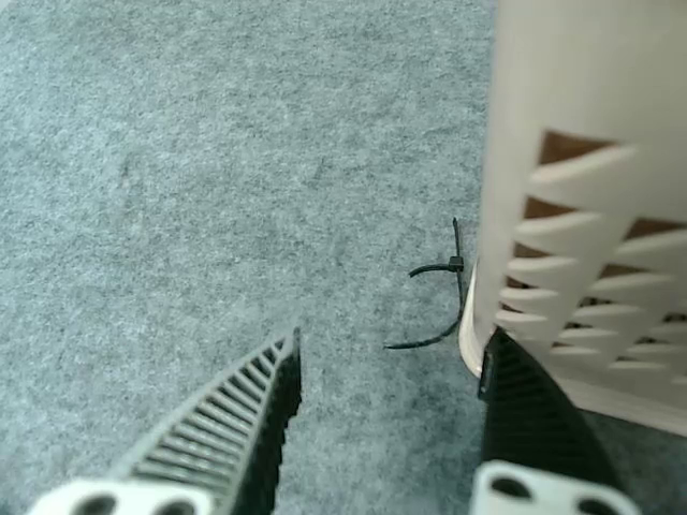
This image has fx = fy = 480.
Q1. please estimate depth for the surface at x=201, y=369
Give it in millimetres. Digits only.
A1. 198

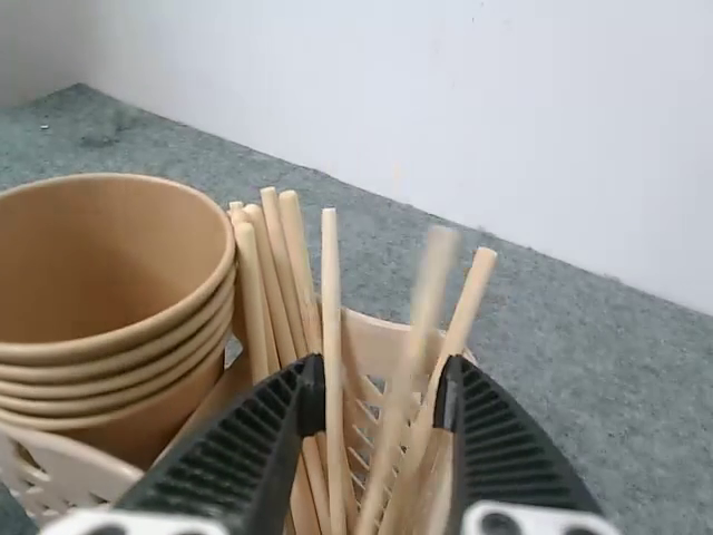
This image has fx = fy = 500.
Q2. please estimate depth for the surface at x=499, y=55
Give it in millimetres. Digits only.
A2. 440

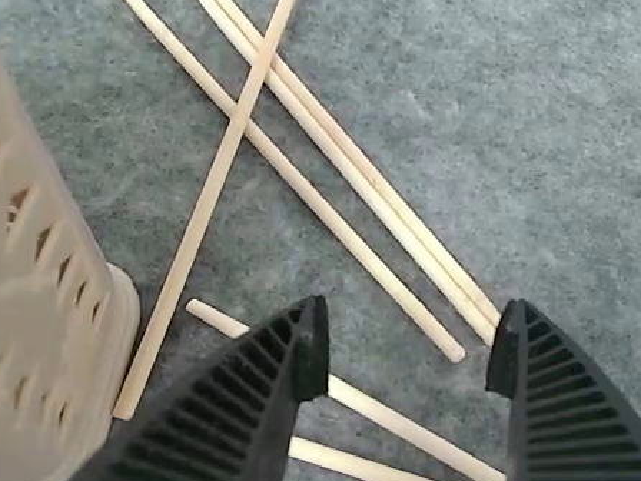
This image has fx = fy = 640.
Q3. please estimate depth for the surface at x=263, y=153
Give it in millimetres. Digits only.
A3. 239

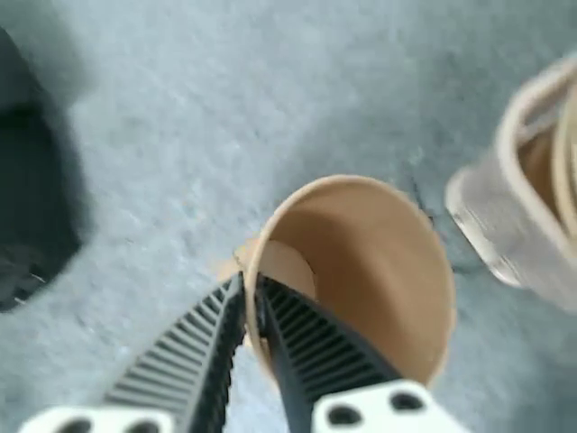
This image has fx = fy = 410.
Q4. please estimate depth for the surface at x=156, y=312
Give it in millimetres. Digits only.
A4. 300

